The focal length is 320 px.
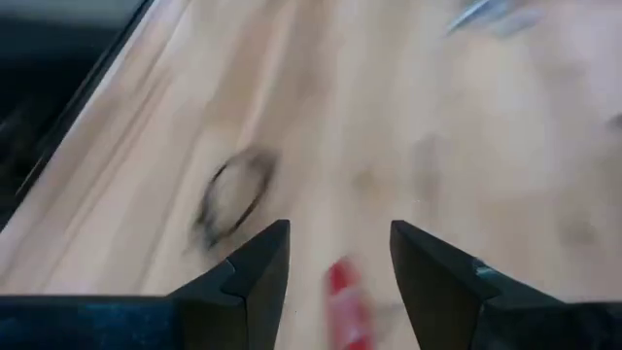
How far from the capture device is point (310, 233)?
0.887ft

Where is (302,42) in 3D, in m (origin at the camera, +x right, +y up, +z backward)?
(-0.012, 0.169, -0.396)

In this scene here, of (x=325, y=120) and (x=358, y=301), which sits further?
(x=325, y=120)

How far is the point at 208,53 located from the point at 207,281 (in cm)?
38.0

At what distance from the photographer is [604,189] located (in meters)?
0.293

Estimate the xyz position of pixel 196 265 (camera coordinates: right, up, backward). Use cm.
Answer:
(-9.5, -7.3, -25.6)

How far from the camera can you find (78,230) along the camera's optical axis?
0.270 metres

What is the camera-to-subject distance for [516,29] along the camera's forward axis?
1.343ft

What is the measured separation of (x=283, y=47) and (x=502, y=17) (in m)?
0.301

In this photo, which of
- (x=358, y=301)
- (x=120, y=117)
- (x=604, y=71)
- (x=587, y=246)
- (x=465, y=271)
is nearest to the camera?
(x=465, y=271)

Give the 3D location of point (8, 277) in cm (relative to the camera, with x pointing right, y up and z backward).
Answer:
(-24.4, -8.1, -25.0)

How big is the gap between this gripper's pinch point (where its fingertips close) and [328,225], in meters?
0.167

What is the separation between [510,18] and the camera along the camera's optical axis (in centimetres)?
42.0

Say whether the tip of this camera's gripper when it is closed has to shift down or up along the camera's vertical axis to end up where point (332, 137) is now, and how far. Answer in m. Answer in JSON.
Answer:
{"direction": "up", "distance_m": 0.058}

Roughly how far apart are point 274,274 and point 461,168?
0.903 feet

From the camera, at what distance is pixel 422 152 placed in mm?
313

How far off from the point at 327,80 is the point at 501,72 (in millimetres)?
209

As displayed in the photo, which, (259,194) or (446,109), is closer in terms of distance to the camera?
(259,194)

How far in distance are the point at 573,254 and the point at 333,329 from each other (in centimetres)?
21.2

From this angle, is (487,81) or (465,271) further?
(487,81)

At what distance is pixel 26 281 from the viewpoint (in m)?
0.248

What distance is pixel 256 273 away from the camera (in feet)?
0.217

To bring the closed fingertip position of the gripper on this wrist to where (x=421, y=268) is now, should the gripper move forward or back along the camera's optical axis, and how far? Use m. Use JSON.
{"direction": "back", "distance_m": 0.026}

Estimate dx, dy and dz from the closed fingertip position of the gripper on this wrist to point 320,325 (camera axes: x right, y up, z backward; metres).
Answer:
(-0.005, -0.093, -0.125)

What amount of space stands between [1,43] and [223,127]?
1.045ft

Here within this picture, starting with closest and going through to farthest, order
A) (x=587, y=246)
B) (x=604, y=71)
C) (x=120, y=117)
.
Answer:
1. (x=587, y=246)
2. (x=120, y=117)
3. (x=604, y=71)

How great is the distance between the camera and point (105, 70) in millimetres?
368
